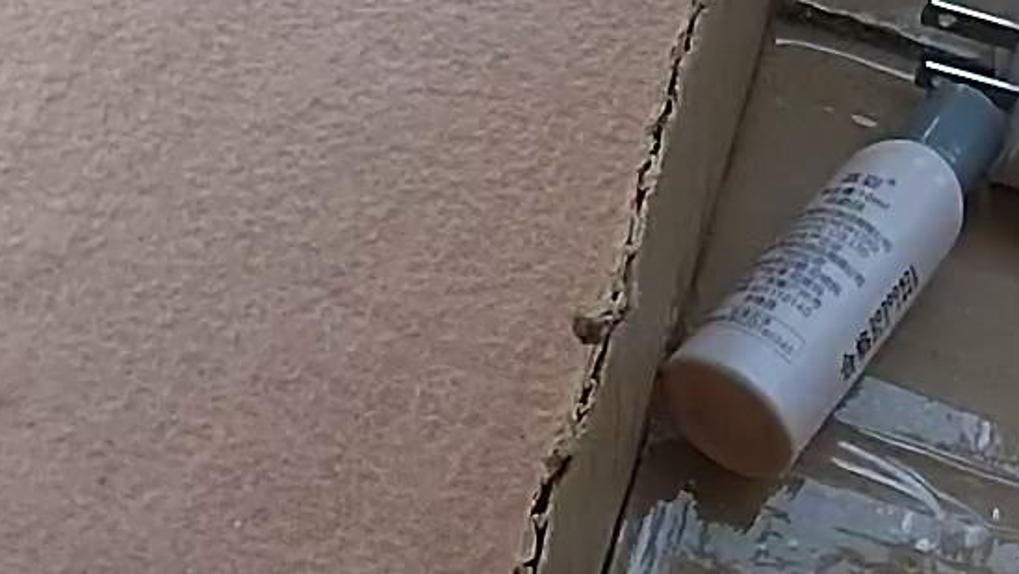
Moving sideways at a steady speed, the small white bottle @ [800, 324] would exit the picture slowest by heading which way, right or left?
left
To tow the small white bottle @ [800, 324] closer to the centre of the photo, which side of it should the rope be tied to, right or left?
left
